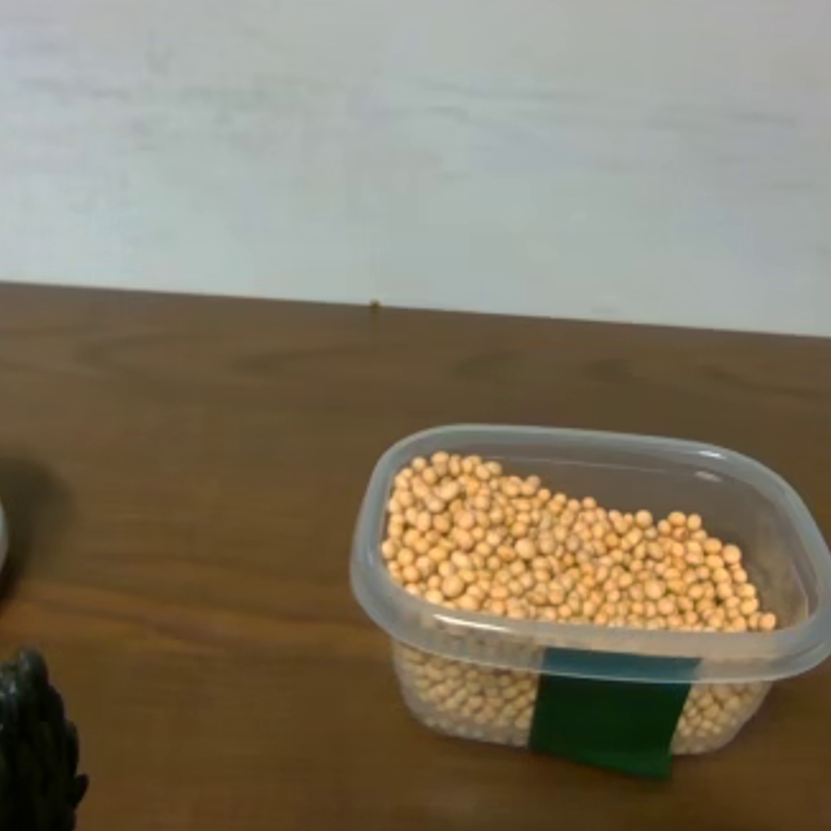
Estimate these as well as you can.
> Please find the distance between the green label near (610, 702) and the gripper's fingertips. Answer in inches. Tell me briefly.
Around 7.0 inches, I'd say.
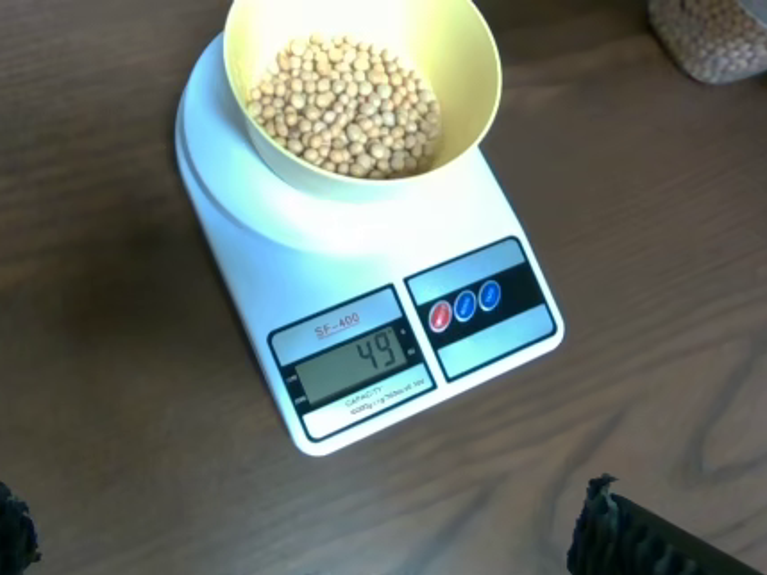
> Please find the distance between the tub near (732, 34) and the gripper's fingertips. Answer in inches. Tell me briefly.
Around 15.4 inches, I'd say.
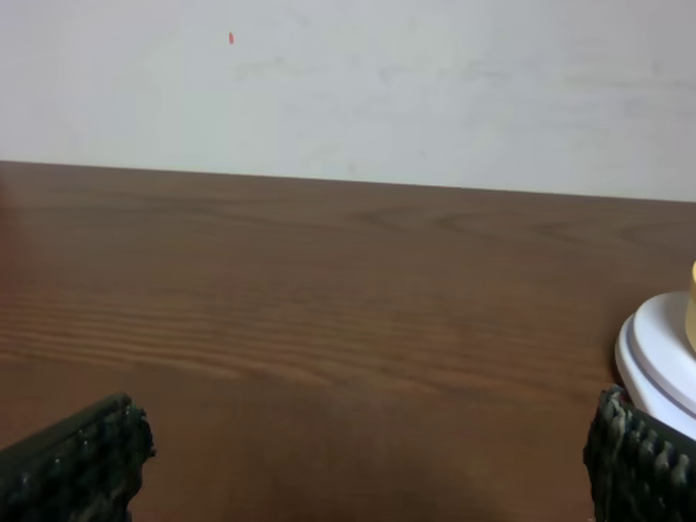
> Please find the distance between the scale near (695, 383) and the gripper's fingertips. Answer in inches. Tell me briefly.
Around 10.7 inches, I'd say.
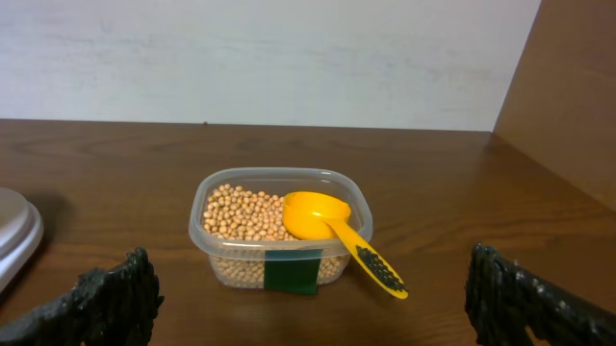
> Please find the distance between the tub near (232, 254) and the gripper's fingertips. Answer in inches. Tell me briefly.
Around 6.1 inches, I'd say.
